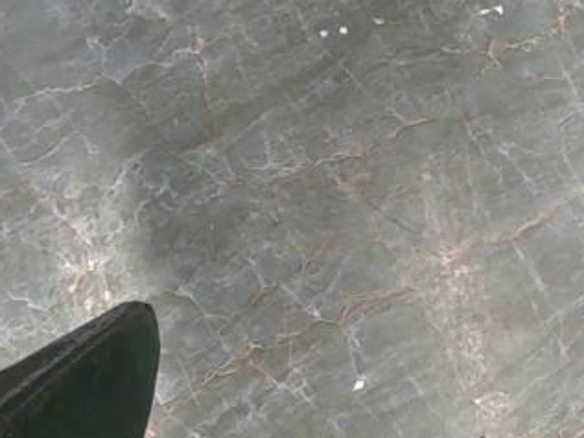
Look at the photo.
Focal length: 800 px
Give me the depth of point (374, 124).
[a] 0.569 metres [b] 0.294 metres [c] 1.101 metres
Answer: b
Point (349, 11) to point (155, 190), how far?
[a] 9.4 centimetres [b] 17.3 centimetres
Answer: a
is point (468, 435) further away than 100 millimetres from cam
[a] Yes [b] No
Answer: a
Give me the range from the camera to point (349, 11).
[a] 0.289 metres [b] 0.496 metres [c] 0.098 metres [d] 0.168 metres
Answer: a
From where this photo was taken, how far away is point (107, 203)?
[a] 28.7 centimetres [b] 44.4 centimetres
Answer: a
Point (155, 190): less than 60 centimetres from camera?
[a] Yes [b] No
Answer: a
